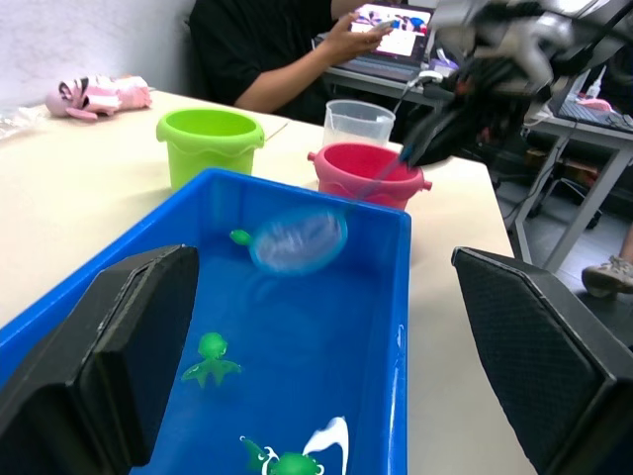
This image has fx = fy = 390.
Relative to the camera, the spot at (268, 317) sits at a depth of 30.4 centimeters.
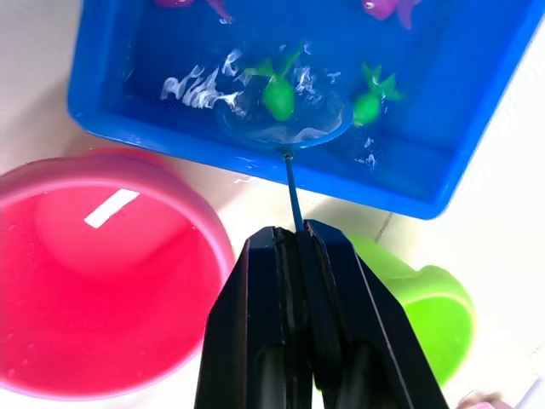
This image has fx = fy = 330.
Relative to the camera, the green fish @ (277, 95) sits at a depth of 18.5 centimeters.
